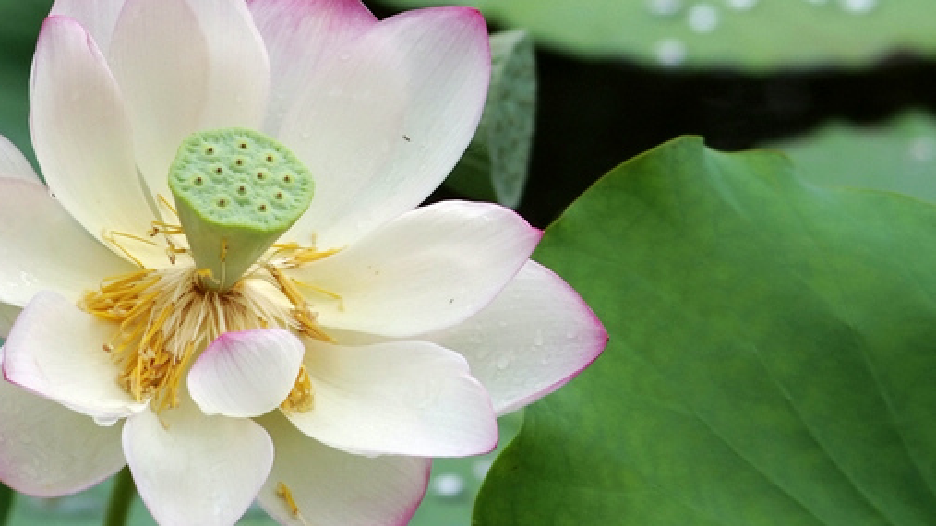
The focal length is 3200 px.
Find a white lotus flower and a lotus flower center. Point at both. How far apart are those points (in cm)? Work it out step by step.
White lotus flower: pixel (240, 251), depth ~ 79.4 cm
Lotus flower center: pixel (220, 263), depth ~ 79.8 cm
Offset in the image plane ~ 0.6 cm
Depth offset = 79.8 - 79.4 = 0.4 cm
Distance = sqrt(offset in the image plane**2 + depth offset**2) = sqrt(0.6**2 + 0.4**2) = 0.7 cm
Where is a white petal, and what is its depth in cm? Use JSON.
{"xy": [185, 56], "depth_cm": 82.4}
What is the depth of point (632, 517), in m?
0.878
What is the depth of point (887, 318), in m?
0.911
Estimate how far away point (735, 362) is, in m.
0.899
